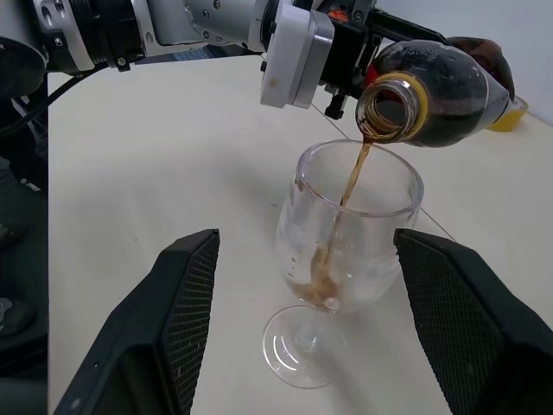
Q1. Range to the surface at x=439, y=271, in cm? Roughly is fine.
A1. ~8 centimeters

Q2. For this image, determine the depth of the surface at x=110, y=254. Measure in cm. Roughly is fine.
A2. ~32 centimeters

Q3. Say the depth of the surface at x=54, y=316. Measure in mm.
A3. ~271 millimeters

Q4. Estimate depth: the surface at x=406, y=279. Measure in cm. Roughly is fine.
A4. ~10 centimeters

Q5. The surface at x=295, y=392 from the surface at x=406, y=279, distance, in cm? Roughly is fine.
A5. ~19 centimeters

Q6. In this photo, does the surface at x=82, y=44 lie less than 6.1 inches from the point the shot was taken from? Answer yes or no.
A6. no

